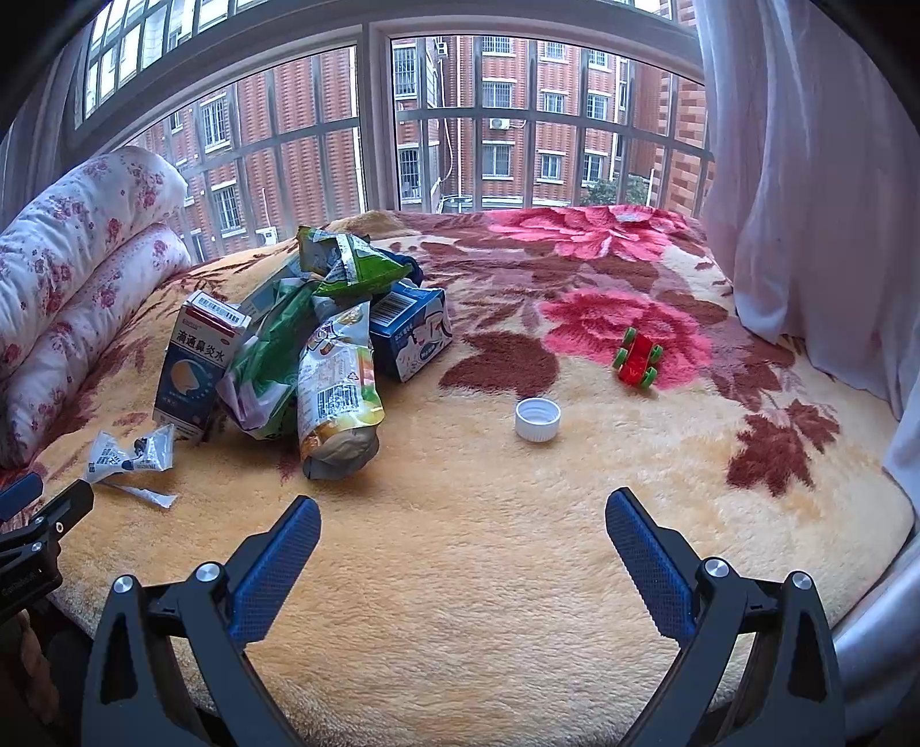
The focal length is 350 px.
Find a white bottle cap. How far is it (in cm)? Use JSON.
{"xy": [538, 420], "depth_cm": 23.9}
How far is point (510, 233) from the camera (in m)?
0.54
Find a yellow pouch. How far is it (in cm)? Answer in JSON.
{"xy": [338, 396], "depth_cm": 19.8}
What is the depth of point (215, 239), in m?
0.68
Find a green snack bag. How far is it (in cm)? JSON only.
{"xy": [351, 261], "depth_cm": 26.4}
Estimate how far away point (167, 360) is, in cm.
18.9
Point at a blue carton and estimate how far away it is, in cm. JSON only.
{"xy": [195, 362], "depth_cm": 19.9}
